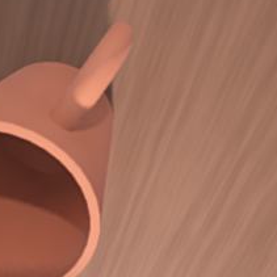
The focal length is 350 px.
Taking depth into account, the mug near <8, 185> and the surface at <22, 160> are 2.6 cm apart.
From where the picture was taken, the mug near <8, 185> is about 17.6 cm away.
Relative to the camera, the surface at <156, 126> sits at a depth of 19.8 cm.
Straight-line distance, the surface at <263, 126> to the surface at <15, 221>: 14.2 cm.
The distance between the camera and the surface at <158, 209> comes out to 21.9 cm.
From the look of it, the surface at <22, 160> is 19.9 cm from the camera.
From the look of it, the surface at <15, 221> is 15.7 cm from the camera.
